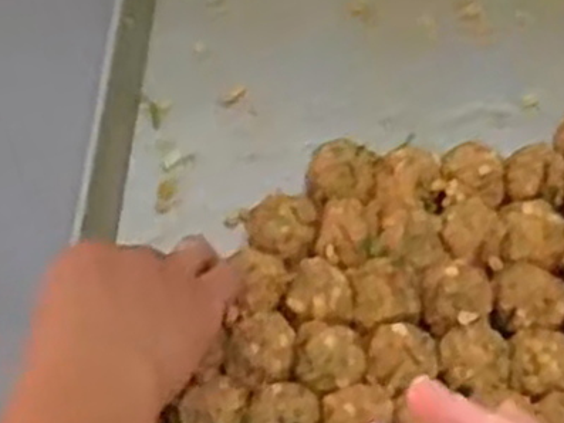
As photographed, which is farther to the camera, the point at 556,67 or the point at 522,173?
the point at 556,67

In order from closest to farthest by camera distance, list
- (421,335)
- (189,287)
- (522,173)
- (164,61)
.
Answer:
(189,287), (421,335), (522,173), (164,61)

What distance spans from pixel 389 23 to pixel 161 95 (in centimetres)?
18.8

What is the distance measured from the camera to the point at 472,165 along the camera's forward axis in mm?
722

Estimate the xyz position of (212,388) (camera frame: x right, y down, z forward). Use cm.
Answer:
(-3.8, 9.8, 61.6)

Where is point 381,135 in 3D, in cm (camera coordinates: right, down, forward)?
(6.9, -5.2, 77.1)

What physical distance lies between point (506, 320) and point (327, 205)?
5.23 inches

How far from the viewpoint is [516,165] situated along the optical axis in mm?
730

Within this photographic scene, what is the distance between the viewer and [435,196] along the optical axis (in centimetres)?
71.7

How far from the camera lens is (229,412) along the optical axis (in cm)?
61.2

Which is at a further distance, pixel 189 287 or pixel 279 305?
pixel 279 305

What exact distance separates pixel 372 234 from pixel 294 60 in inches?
7.20

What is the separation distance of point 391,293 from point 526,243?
9.9cm

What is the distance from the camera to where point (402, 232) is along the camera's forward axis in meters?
0.694

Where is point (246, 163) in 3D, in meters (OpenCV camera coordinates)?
(-0.023, -0.031, 0.758)

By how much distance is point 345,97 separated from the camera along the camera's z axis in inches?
31.69

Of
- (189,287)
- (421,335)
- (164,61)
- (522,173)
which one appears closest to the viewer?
(189,287)

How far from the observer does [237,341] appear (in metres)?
0.641

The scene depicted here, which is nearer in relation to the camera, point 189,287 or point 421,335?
point 189,287

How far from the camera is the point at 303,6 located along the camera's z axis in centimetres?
85.4

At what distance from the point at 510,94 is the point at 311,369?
0.954 feet

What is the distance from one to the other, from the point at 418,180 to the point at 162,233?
0.168m

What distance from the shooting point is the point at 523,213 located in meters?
0.696
